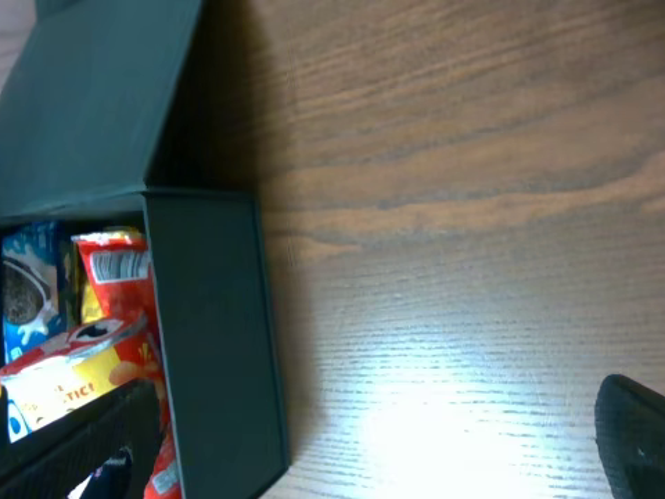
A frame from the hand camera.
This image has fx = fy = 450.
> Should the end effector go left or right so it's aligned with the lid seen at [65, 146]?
left
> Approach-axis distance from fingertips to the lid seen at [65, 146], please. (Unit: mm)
185 millimeters
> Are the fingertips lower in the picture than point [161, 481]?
no
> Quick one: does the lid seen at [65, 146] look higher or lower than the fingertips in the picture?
higher
